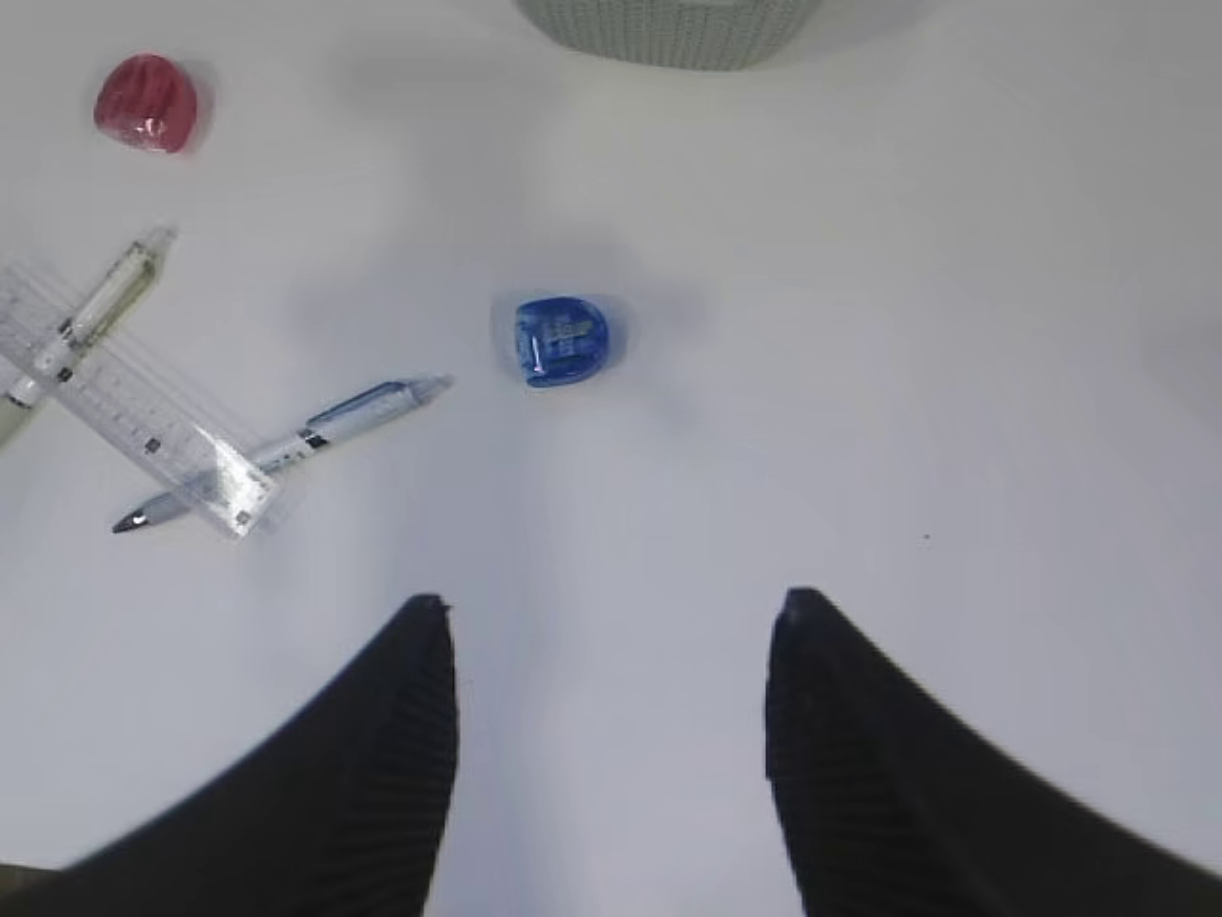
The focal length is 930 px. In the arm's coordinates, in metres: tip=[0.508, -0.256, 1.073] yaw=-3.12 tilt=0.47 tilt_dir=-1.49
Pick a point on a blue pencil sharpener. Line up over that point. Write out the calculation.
Blue pencil sharpener: at (558, 342)
Going straight down, the gripper lands at: (611, 511)
Offset right in the picture ≈ -0.022 m
Offset up in the picture ≈ 0.073 m
Picture right, in the arm's axes = (cos(yaw), sin(yaw)) = (cos(-3.12), sin(-3.12)) = (-1.000, -0.022)
Picture up, in the arm's axes = (-sin(yaw), cos(yaw)) = (0.022, -1.000)
Move = offset right × picture right + offset up × picture up = -0.022 × (-1.000, -0.022) + 0.073 × (0.022, -1.000) = (0.024, -0.073) m
New position = tip + move = (0.508, -0.256) + (0.024, -0.073) = (0.532, -0.329) m
Length of the move = √(0.024² + (-0.073)²) = 0.077 m
Already lined up (within 0.02 m)? 0.077 ≥ 0.02, so no
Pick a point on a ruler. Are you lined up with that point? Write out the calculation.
Ruler: at (125, 405)
Going straight down, the gripper lands at: (611, 511)
Offset right in the picture ≈ -0.212 m
Offset up in the picture ≈ 0.047 m
Picture right, in the arm's axes = (cos(yaw), sin(yaw)) = (cos(-3.12), sin(-3.12)) = (-1.000, -0.022)
Picture up, in the arm's axes = (-sin(yaw), cos(yaw)) = (0.022, -1.000)
Move = offset right × picture right + offset up × picture up = -0.212 × (-1.000, -0.022) + 0.047 × (0.022, -1.000) = (0.213, -0.042) m
New position = tip + move = (0.508, -0.256) + (0.213, -0.042) = (0.721, -0.298) m
Length of the move = √(0.213² + (-0.042)²) = 0.217 m
Lined up (within 0.02 m)? 0.217 ≥ 0.02, so no
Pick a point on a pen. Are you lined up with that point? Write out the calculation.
Pen: at (289, 453)
Going straight down, the gripper lands at: (611, 511)
Offset right in the picture ≈ -0.137 m
Offset up in the picture ≈ 0.025 m
Picture right, in the arm's axes = (cos(yaw), sin(yaw)) = (cos(-3.12), sin(-3.12)) = (-1.000, -0.022)
Picture up, in the arm's axes = (-sin(yaw), cos(yaw)) = (0.022, -1.000)
Move = offset right × picture right + offset up × picture up = -0.137 × (-1.000, -0.022) + 0.025 × (0.022, -1.000) = (0.138, -0.022) m
New position = tip + move = (0.508, -0.256) + (0.138, -0.022) = (0.646, -0.278) m
Length of the move = √(0.138² + (-0.022)²) = 0.140 m
Lined up (within 0.02 m)? 0.140 ≥ 0.02, so no
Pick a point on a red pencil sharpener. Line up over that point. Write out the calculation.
Red pencil sharpener: at (146, 100)
Going straight down, the gripper lands at: (611, 511)
Offset right in the picture ≈ -0.204 m
Offset up in the picture ≈ 0.181 m
Picture right, in the arm's axes = (cos(yaw), sin(yaw)) = (cos(-3.12), sin(-3.12)) = (-1.000, -0.022)
Picture up, in the arm's axes = (-sin(yaw), cos(yaw)) = (0.022, -1.000)
Move = offset right × picture right + offset up × picture up = -0.204 × (-1.000, -0.022) + 0.181 × (0.022, -1.000) = (0.208, -0.177) m
New position = tip + move = (0.508, -0.256) + (0.208, -0.177) = (0.716, -0.433) m
Length of the move = √(0.208² + (-0.177)²) = 0.273 m
Already lined up (within 0.02 m)? 0.273 ≥ 0.02, so no
